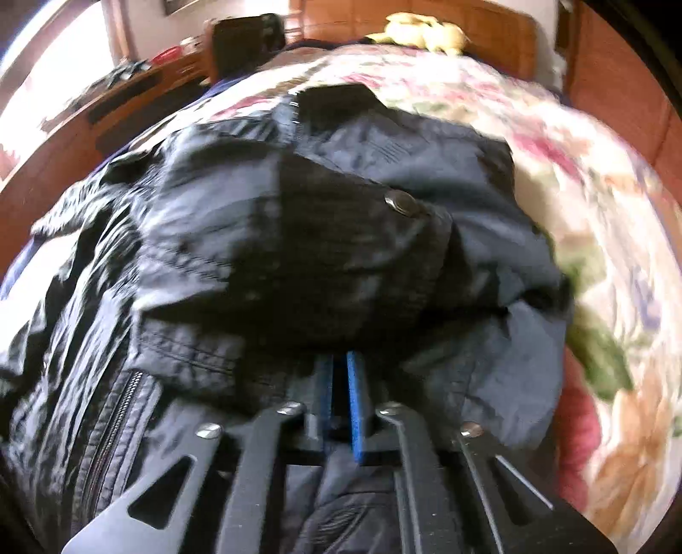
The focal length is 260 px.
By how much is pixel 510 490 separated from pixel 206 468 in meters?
0.071

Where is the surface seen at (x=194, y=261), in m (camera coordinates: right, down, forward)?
(-0.057, -0.013, 0.099)

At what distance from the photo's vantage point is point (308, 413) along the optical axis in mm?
75

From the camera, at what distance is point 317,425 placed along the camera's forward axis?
0.232 ft

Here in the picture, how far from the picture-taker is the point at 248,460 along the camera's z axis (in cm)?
5.2

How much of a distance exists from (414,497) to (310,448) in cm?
3.0

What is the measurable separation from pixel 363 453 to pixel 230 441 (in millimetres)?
36

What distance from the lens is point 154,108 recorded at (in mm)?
920

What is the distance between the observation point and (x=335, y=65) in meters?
0.867

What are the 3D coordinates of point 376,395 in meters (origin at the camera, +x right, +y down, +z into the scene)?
(0.013, 0.033, 0.084)

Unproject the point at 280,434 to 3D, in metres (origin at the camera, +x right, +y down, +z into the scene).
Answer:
(-0.014, 0.036, 0.063)

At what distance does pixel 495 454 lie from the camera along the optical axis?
52 millimetres

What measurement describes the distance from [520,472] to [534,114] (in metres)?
0.916

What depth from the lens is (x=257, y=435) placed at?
6.1 cm

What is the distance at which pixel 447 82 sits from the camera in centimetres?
67.8

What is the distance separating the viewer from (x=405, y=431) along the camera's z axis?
0.064 metres

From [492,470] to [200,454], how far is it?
7.4cm
